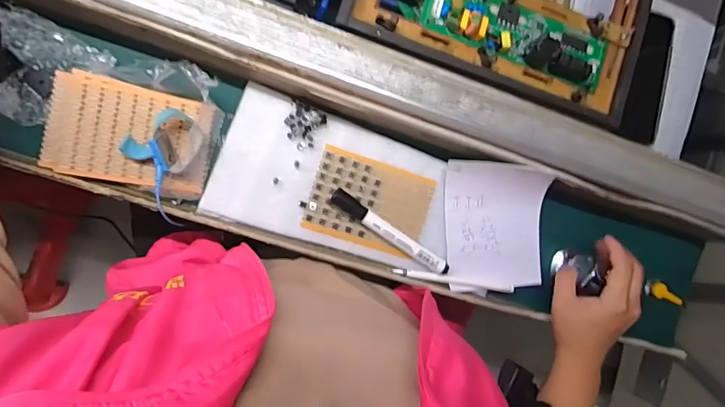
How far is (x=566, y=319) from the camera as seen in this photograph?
0.43 metres

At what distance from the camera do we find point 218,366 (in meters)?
0.24

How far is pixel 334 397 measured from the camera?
280 mm

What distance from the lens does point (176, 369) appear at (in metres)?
0.24

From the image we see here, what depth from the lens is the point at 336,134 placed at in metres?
0.44

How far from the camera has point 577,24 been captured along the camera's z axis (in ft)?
1.45

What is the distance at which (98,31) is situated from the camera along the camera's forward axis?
397 millimetres

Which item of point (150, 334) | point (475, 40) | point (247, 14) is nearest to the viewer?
point (150, 334)

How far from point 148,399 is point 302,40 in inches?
11.56

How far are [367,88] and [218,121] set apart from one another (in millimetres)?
152

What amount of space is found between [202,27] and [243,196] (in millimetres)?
155

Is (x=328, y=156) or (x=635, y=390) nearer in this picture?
(x=328, y=156)

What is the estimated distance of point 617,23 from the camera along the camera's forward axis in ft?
1.46

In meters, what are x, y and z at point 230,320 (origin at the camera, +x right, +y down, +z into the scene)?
(-0.088, 0.078, 0.285)

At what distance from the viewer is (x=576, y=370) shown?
0.43 metres

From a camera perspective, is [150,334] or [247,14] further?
[247,14]

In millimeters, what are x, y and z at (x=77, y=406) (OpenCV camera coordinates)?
(-128, 91, 193)

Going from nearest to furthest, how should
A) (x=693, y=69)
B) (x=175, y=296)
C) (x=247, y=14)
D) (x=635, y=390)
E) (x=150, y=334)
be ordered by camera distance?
(x=150, y=334)
(x=175, y=296)
(x=247, y=14)
(x=693, y=69)
(x=635, y=390)

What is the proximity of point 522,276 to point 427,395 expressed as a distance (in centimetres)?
25.6

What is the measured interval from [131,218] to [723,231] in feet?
2.32

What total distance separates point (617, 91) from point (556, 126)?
0.09 meters

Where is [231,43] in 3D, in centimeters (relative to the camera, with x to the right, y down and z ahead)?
(-11.2, -13.8, 36.8)
